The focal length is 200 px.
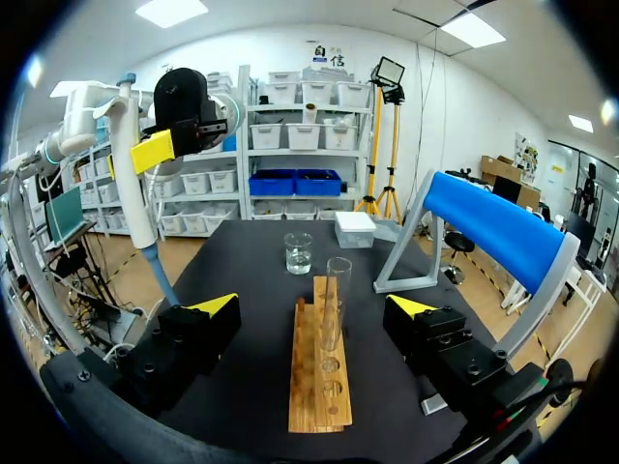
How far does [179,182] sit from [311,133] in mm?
1598

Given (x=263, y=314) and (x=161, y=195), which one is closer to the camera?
(x=263, y=314)

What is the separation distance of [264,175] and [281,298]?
192.6 centimetres

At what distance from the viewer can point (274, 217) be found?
2.011 m

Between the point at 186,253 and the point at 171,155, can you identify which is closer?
the point at 171,155

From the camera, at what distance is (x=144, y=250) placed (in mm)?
129

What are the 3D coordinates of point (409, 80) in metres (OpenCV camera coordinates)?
(1.190, -1.814, 1.849)

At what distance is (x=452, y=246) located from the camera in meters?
1.452

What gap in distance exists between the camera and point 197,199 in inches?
73.65

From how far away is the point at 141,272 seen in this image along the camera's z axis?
4.799 ft

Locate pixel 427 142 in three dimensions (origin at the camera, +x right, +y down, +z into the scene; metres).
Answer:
(1.467, -1.090, 2.194)

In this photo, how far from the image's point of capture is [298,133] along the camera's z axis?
5.205 feet

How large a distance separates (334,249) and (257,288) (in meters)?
0.254

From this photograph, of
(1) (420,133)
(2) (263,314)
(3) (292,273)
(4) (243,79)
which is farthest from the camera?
(1) (420,133)

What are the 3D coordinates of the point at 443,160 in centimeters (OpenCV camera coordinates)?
(178.0, -90.2, 229.3)

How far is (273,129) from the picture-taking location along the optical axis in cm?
164.5

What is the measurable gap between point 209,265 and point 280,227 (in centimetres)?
29.5

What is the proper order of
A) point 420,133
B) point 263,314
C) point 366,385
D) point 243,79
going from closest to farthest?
point 366,385
point 263,314
point 243,79
point 420,133

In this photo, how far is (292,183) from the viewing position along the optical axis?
1.807 m

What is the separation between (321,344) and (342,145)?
177.6 cm

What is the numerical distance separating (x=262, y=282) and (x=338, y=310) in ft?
0.981

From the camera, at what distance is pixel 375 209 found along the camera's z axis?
1844 millimetres

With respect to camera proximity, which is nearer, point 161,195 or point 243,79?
point 243,79
